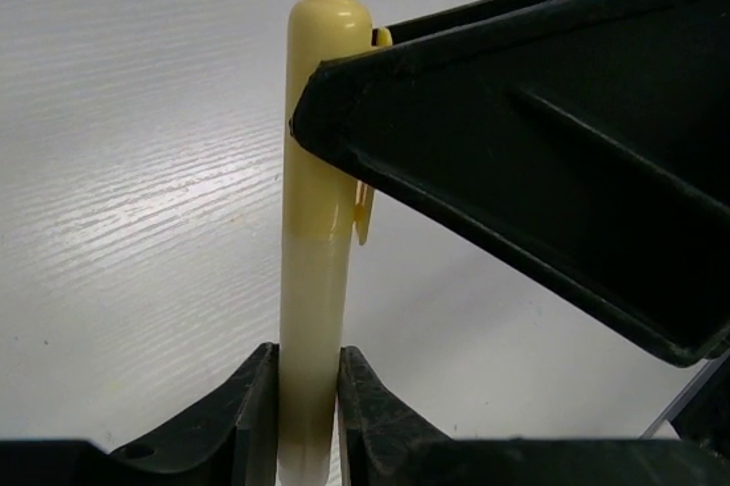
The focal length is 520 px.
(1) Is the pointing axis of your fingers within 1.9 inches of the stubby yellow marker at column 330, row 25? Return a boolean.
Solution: False
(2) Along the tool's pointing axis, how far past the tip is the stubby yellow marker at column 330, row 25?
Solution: Roughly 0.006 metres.
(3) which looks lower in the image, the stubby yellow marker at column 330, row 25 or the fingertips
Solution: The fingertips.
